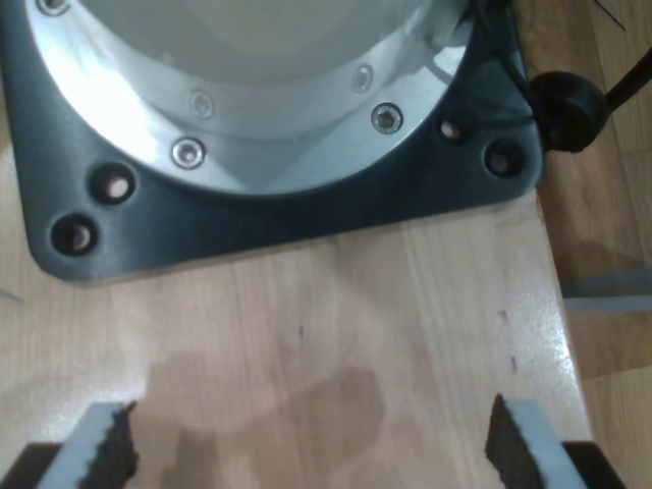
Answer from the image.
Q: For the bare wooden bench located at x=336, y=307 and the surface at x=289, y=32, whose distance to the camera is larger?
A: the bare wooden bench located at x=336, y=307
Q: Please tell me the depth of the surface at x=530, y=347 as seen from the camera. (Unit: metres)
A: approx. 0.187 m
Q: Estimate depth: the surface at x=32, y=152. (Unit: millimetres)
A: approx. 172 mm
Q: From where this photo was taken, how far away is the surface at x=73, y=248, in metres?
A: approx. 0.173 m
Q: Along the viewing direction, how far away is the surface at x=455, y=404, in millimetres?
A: approx. 183 mm
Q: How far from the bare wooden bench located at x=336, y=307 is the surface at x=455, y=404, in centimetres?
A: approx. 4.5 cm
